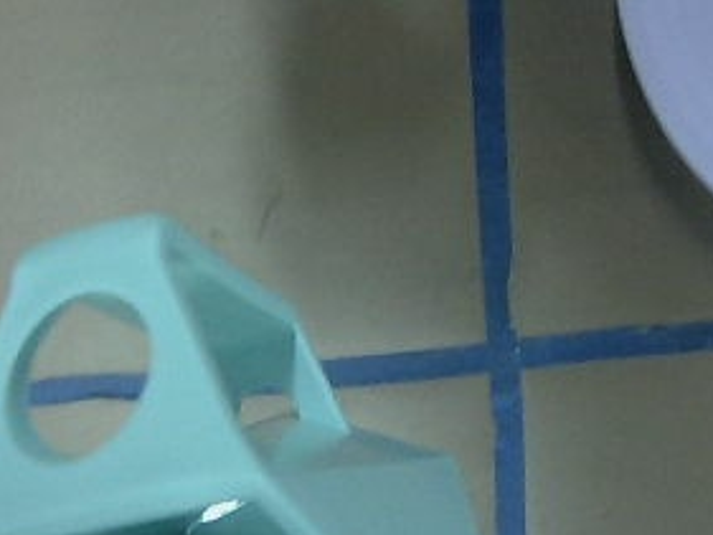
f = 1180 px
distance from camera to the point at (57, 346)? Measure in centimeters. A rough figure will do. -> About 37 cm
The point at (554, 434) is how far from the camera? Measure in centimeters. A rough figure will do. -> About 38 cm
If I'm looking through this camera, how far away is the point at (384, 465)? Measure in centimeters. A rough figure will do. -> About 17 cm
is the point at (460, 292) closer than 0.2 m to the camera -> No
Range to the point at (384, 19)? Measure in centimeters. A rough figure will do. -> About 35 cm
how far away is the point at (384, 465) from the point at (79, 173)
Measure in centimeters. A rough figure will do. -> About 22 cm
